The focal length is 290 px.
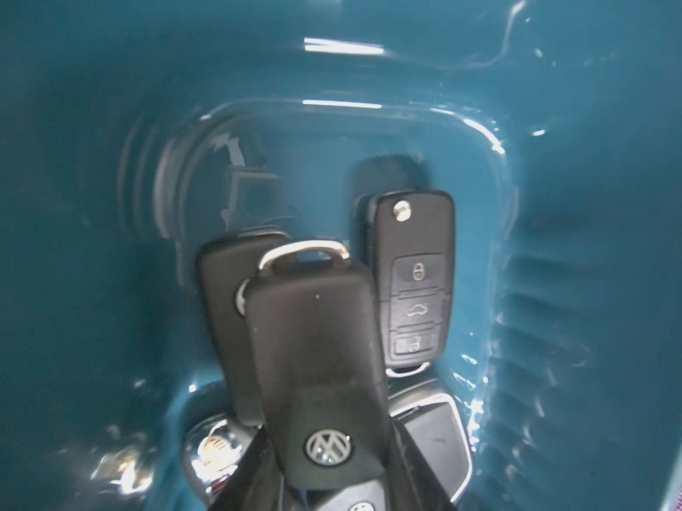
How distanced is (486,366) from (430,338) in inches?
2.02

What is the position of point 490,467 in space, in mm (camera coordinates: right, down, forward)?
(77, 102, 143)

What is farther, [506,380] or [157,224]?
[506,380]

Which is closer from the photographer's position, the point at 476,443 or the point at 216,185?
the point at 216,185

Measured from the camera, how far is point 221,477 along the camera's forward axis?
0.338ft

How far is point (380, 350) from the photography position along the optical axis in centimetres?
7.9

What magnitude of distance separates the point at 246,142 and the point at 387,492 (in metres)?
0.103

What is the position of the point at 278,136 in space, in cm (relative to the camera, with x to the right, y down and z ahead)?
(-2.0, -3.5, 9.1)

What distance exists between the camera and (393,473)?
0.071 m

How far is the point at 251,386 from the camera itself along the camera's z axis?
0.094m

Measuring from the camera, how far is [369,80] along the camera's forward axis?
91 mm

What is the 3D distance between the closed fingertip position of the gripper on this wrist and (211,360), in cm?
5.2

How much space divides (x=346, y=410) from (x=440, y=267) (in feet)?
0.179

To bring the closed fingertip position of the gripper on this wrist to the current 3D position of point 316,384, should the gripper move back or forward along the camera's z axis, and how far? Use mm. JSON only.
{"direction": "back", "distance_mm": 17}

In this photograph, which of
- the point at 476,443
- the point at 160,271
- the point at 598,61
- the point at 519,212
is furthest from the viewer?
the point at 476,443

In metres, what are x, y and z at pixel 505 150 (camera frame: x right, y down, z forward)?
(0.060, -0.036, 0.107)

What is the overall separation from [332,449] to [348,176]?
0.257ft

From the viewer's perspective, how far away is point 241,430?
0.101m

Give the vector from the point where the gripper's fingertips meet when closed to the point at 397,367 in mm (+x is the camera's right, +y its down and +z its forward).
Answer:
(23, -13, 17)

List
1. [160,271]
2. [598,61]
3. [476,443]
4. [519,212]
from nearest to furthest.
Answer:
[598,61]
[160,271]
[519,212]
[476,443]

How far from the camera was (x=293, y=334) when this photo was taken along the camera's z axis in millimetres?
75

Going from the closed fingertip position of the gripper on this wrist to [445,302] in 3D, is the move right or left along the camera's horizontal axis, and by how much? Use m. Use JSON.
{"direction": "right", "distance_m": 0.040}

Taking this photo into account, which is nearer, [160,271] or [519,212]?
[160,271]

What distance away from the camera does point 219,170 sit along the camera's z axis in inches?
3.59

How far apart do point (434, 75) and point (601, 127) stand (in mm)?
49

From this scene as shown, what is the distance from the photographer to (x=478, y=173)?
10.8cm
